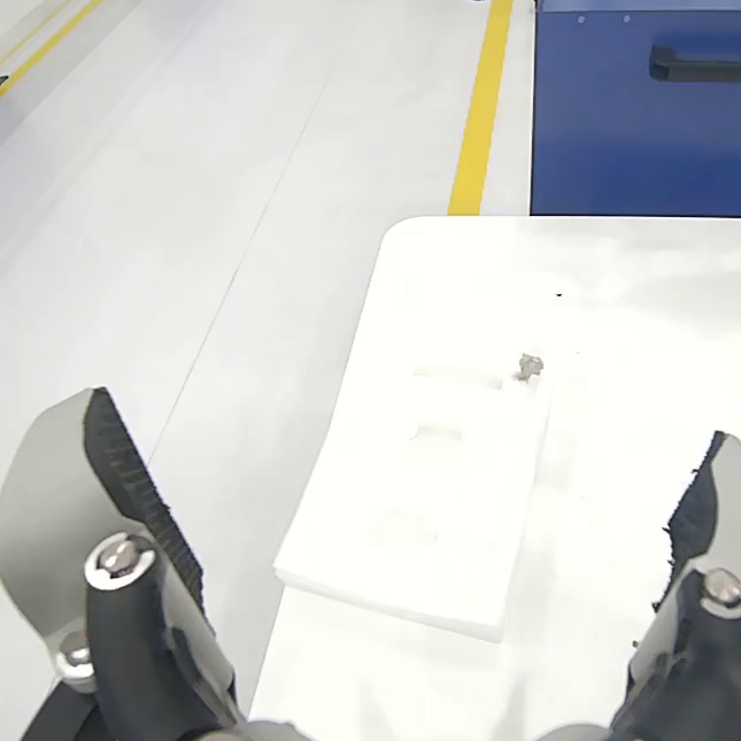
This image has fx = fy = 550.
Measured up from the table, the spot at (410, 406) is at 3.1 centimetres.
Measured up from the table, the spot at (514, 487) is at 3.5 centimetres.
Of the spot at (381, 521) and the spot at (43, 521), the spot at (381, 521) is lower.
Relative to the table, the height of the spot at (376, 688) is 0.0 centimetres.
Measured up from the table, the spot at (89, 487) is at 41.2 centimetres.
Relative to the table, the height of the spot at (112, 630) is 41.3 centimetres.
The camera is 48.4 centimetres above the table.
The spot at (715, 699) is 40.1 centimetres above the table.
